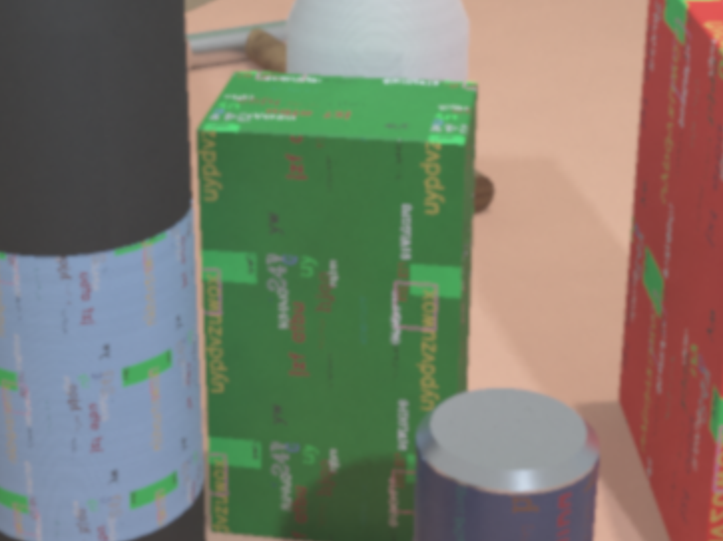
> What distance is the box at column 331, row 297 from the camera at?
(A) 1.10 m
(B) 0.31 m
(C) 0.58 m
C
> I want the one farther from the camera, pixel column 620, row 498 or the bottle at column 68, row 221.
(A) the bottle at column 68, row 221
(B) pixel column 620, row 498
B
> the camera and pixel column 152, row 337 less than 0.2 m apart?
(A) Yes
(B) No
B
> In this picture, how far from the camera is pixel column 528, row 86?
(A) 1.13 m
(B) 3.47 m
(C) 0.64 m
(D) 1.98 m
A
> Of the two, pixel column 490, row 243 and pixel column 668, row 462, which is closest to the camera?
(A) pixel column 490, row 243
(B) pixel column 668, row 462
B
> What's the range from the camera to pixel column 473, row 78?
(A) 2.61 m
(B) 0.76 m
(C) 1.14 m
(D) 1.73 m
C
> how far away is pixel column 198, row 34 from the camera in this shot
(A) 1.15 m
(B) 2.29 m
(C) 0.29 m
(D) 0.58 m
A
